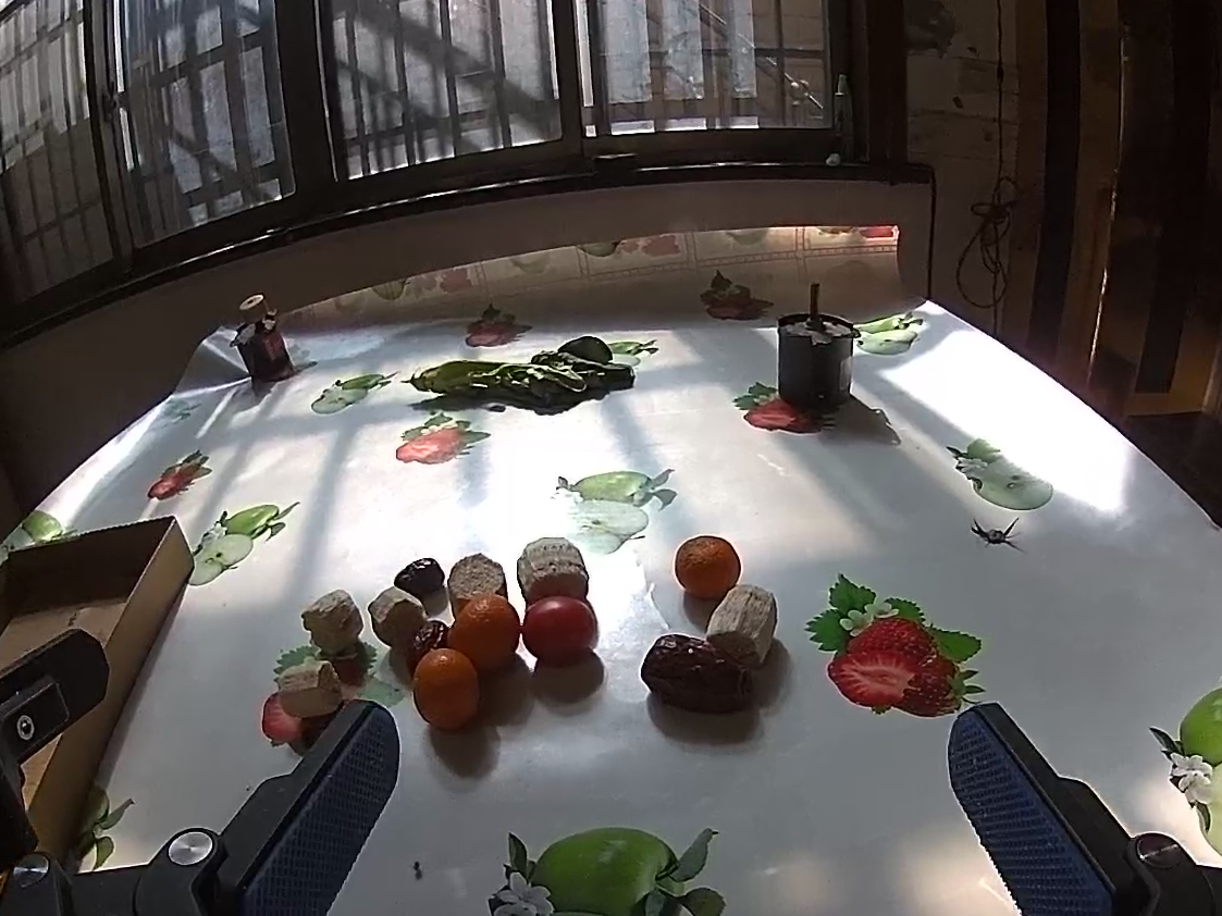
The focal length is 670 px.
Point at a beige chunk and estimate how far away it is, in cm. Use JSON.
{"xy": [743, 622], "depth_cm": 27.2}
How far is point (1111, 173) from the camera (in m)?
0.96
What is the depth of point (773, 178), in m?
1.25
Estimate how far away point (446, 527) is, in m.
0.39
